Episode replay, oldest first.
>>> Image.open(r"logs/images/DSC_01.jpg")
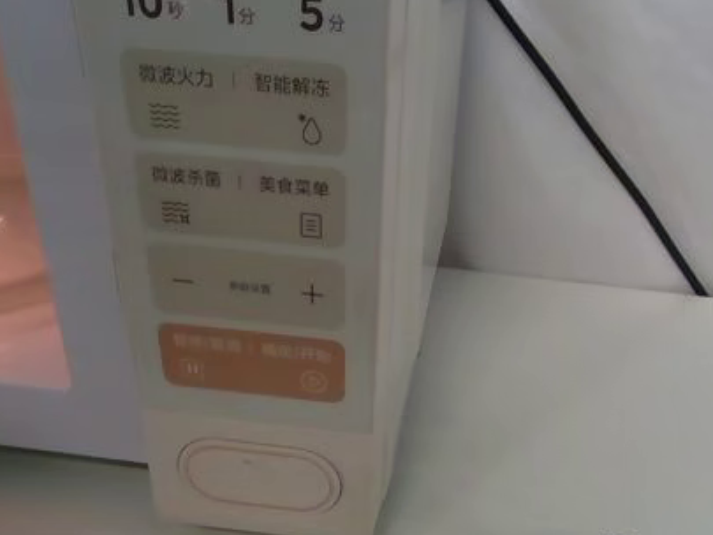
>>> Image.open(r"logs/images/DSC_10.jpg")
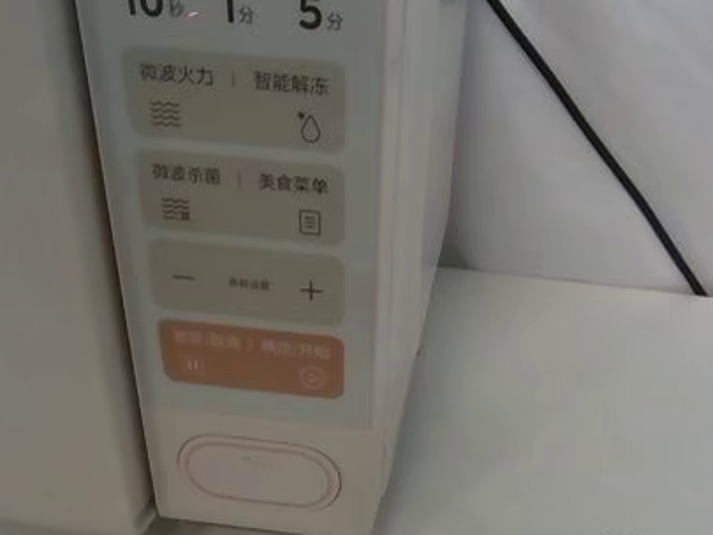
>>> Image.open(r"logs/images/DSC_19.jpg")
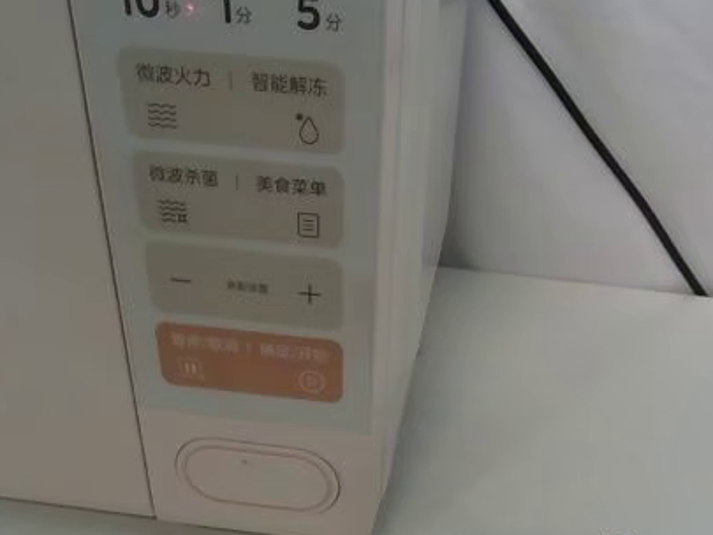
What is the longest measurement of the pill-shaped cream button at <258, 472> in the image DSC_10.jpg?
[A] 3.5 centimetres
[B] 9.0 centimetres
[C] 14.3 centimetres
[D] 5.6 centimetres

D

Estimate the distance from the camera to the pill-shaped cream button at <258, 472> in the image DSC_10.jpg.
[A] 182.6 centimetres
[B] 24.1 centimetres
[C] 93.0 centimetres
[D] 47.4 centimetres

B

